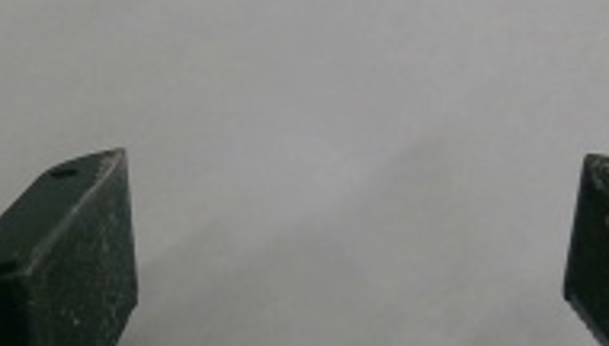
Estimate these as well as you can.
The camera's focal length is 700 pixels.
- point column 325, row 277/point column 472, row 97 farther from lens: Point column 472, row 97
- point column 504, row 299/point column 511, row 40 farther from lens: Point column 511, row 40
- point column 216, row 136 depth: 6 in
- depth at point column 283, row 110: 6 in
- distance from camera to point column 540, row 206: 6 in
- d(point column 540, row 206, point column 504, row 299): 1 in
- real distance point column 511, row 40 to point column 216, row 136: 3 in
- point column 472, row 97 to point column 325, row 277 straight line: 2 in
